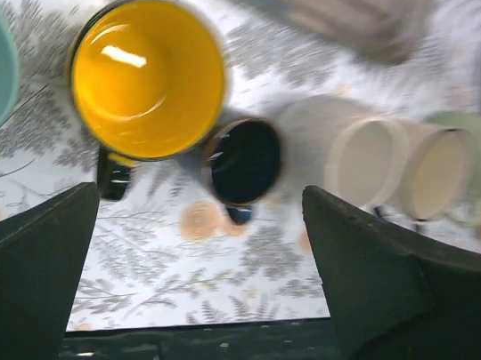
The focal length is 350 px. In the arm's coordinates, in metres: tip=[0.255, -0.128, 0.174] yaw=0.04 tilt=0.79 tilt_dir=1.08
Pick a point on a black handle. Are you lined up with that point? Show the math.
Black handle: at (113, 173)
Going straight down, the gripper lands at: (155, 162)
Gap right in the image ≈ -0.020 m
Gap up in the image ≈ -0.008 m
Image right, in the arm's axes = (cos(yaw), sin(yaw)) = (cos(0.04), sin(0.04)) = (0.999, 0.040)
Image up, in the arm's axes = (-sin(yaw), cos(yaw)) = (-0.040, 0.999)
Move = gap right × image right + gap up × image up = -0.020 × (0.999, 0.040) + (-0.008) × (-0.040, 0.999) = (-0.020, -0.009) m
New position = tip + move = (0.255, -0.128) + (-0.020, -0.009) = (0.235, -0.137) m
Length of the move = √((-0.020)² + (-0.009)²) = 0.022 m
Lined up (within 0.02 m)? 0.022 ≥ 0.02, so no
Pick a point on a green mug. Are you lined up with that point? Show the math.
Green mug: at (479, 124)
Going straight down, the gripper lands at: (155, 162)
Gap right in the image ≈ 0.366 m
Gap up in the image ≈ -0.003 m
Image right, in the arm's axes = (cos(yaw), sin(yaw)) = (cos(0.04), sin(0.04)) = (0.999, 0.040)
Image up, in the arm's axes = (-sin(yaw), cos(yaw)) = (-0.040, 0.999)
Move = gap right × image right + gap up × image up = 0.366 × (0.999, 0.040) + (-0.003) × (-0.040, 0.999) = (0.366, 0.012) m
New position = tip + move = (0.255, -0.128) + (0.366, 0.012) = (0.621, -0.116) m
Length of the move = √(0.366² + 0.012²) = 0.366 m
Lined up (within 0.02 m)? 0.366 ≥ 0.02, so no
